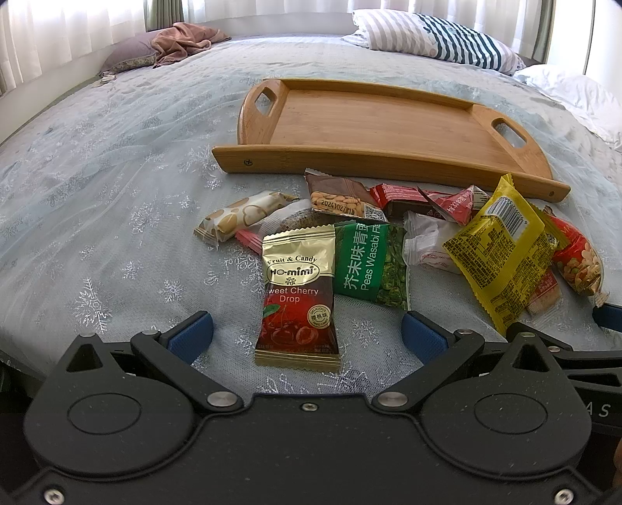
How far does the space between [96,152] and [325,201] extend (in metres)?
0.321

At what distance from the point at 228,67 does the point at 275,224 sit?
0.661m

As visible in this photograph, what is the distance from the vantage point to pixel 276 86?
1.220 ft

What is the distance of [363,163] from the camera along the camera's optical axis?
23.3 centimetres

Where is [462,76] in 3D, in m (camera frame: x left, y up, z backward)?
(-0.496, 0.549, -0.734)

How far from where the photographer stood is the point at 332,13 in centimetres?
124.2

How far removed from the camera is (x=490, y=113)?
13.94 inches

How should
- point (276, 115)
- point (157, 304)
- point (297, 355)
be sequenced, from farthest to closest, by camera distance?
point (276, 115), point (157, 304), point (297, 355)

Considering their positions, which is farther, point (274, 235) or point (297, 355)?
point (274, 235)

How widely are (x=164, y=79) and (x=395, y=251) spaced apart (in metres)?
0.730

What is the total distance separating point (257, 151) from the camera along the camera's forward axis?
230 mm

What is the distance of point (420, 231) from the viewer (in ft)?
0.579

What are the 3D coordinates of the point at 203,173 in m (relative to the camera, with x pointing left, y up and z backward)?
(0.096, 0.065, -0.245)

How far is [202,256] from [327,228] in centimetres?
8.1

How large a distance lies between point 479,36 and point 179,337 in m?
1.699

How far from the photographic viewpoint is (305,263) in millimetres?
149

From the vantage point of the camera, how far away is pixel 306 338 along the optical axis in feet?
0.421

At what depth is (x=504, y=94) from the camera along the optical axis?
653 millimetres

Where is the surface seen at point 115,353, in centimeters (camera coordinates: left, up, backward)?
(6.5, -3.6, -7.5)

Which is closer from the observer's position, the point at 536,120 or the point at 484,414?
the point at 484,414

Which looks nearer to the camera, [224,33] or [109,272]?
[109,272]

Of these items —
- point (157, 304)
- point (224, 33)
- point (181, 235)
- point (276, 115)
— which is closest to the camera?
point (157, 304)

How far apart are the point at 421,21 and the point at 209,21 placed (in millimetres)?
1185
